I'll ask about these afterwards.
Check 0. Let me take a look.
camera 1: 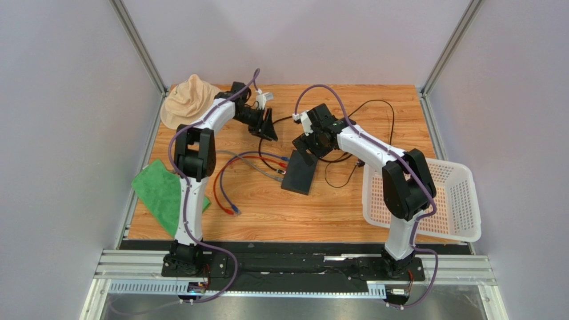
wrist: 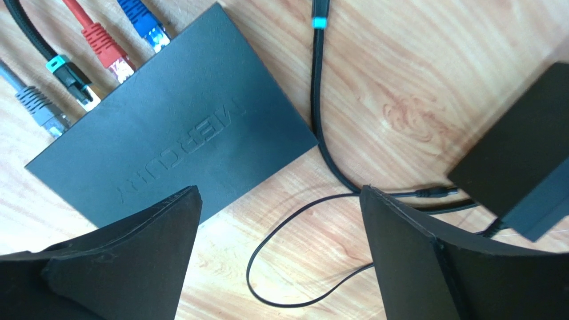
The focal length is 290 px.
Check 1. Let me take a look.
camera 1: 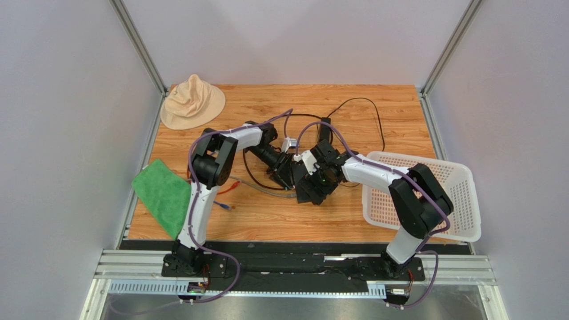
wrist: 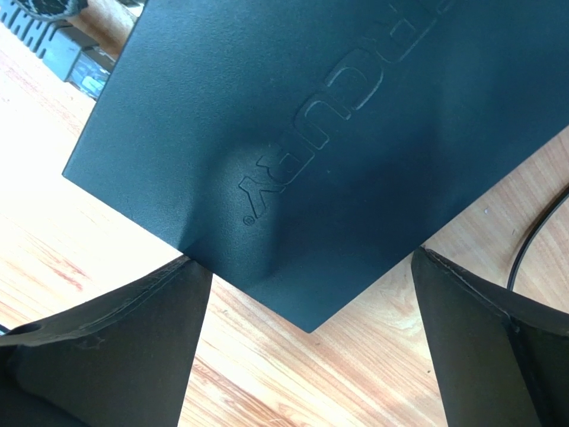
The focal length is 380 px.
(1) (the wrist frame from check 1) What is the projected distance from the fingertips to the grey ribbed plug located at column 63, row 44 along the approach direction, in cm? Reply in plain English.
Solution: Looks like 2.2 cm.
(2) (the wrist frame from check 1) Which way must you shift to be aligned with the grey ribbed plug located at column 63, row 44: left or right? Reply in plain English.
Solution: Left, I think.
